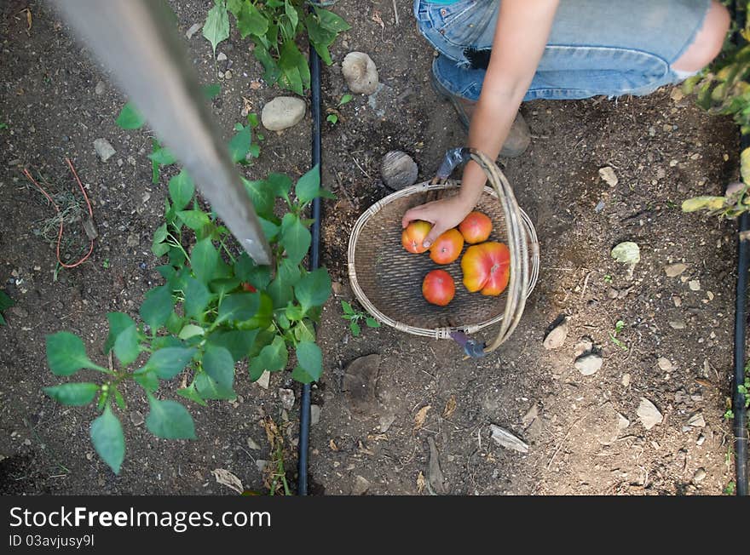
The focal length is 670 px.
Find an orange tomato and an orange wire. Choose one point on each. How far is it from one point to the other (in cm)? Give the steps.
Orange tomato: pixel (487, 268), depth ≈ 128.0 cm
Orange wire: pixel (58, 211), depth ≈ 133.9 cm
Gap across the image ≈ 85.0 cm
Depth gap = 133.9 − 128.0 = 5.9 cm
Total distance = √(gap across the image² + depth gap²) = √(85.0² + 5.9²) = 85.2 cm
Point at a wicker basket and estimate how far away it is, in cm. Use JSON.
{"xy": [406, 270], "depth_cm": 135.1}
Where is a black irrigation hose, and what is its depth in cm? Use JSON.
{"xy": [314, 265], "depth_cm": 135.8}
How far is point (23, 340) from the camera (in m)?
1.336
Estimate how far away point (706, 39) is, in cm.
112.6
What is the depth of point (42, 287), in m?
1.339
